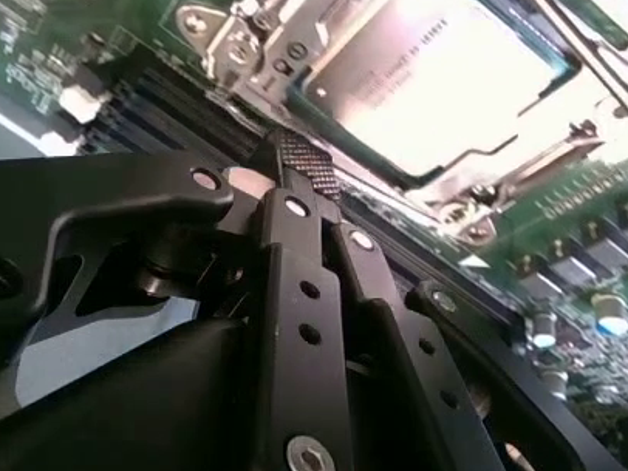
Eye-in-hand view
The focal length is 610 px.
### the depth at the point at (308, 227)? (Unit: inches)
about 4.6 inches

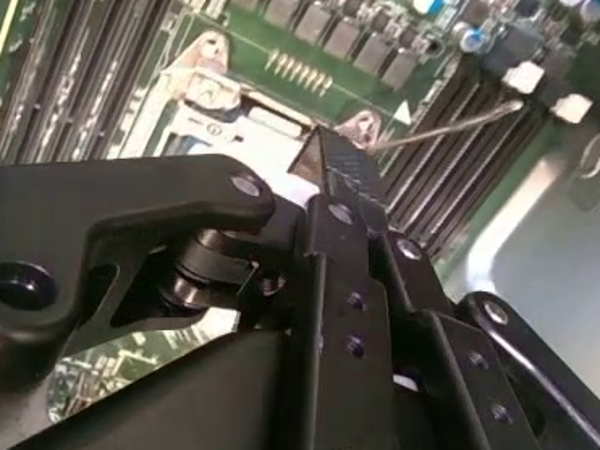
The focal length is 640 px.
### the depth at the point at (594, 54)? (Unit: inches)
about 8.0 inches

